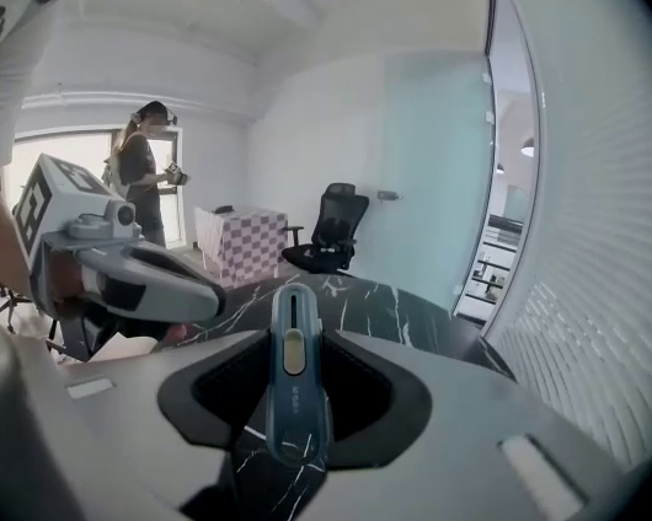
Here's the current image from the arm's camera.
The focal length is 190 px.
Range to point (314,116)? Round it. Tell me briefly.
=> I'd say 1.9 m.
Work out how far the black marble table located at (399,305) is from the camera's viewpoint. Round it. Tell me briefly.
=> Around 0.5 m.
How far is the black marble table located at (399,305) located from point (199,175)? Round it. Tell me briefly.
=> I'd say 3.2 m.
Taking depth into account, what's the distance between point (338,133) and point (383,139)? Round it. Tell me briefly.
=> approx 0.5 m
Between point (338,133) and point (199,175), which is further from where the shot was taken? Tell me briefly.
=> It would be point (199,175).
